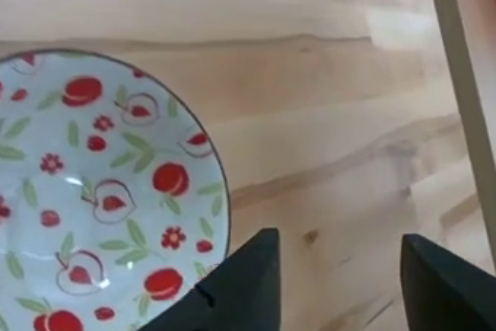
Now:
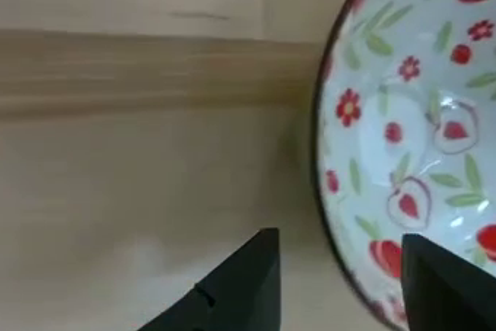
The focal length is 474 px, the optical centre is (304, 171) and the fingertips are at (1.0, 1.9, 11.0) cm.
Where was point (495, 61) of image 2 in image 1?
[126, 144]
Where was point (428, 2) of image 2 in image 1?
[42, 112]
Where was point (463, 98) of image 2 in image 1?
[112, 176]
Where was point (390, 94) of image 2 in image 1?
[37, 188]
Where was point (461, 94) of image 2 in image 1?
[109, 173]
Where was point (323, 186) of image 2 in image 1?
out of view
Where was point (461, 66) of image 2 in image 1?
[100, 152]
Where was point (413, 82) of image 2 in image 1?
[60, 173]
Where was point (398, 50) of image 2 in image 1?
[32, 152]
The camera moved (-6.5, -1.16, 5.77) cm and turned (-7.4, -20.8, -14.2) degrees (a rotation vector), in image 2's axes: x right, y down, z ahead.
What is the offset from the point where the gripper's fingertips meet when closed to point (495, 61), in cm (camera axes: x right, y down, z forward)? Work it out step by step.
In image 1: (126, 144)
Lens distortion: small
Without the rotation = (126, 144) rotated by (7.4, 20.8, 14.2) degrees = (322, 65)
Parallax in x = 322 - 495 = -173 px
Pixels from centre = 322 - 304 = 18 px
Depth = (focal length * move right - pixels from centre * move ahead) / parallax = (474 * (-6.5) - 18 * 5.77) / (-173) = (-3081 - 103.86) / (-173) = -3184.86 / (-173) = 18.4 cm
Right of the camera = (x - centre x) * depth / focal length = (495 - 304) * 18.4 / 474 = 7.4 cm
Down from the camera = (y - centre y) * depth / focal length = (61 - 171) * 18.4 / 474 = -4.3 cm
From the fingertips = (right, down, depth) - fingertips = (7.4, -4.3, 18.4) - (1.0, 1.9, 11.0) = (6.4, -6.2, 7.4) cm
Between the fingers? no
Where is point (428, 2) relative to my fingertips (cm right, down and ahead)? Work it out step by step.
In image 1: (42, 112)
Lens distortion: small
Without the rotation = (42, 112) rotated by (7.4, 20.8, 14.2) degrees = (257, 21)
Parallax in x = 257 - 428 = -171 px
Pixels from centre = 257 - 304 = -47 px
Depth = (focal length * move right - pixels from centre * move ahead) / parallax = (474 * (-6.5) - (-47) * 5.77) / (-171) = (-3081 - (-271.19)) / (-171) = -2809.81 / (-171) = 16.4 cm
Right of the camera = (x - centre x) * depth / focal length = (428 - 304) * 16.4 / 474 = 4.3 cm
Down from the camera = (y - centre y) * depth / focal length = (2 - 171) * 16.4 / 474 = -5.8 cm
From the fingertips = (right, down, depth) - fingertips = (4.3, -5.8, 16.4) - (1.0, 1.9, 11.0) = (3.3, -7.7, 5.4) cm
Between the fingers? no
